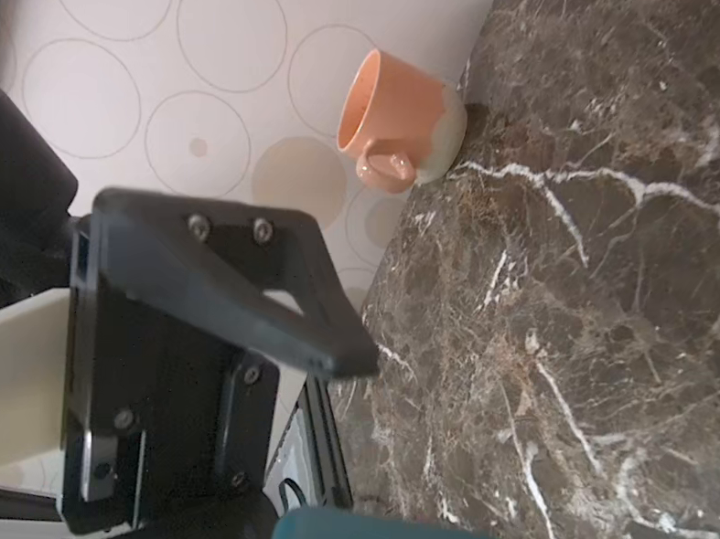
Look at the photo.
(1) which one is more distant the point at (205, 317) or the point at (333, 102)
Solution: The point at (333, 102)
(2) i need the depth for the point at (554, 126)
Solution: About 41.9 cm
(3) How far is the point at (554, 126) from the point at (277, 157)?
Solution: About 33.9 cm
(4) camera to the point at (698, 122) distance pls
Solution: About 30.0 cm
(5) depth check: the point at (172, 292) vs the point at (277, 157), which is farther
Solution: The point at (277, 157)
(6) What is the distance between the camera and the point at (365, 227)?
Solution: About 72.2 cm
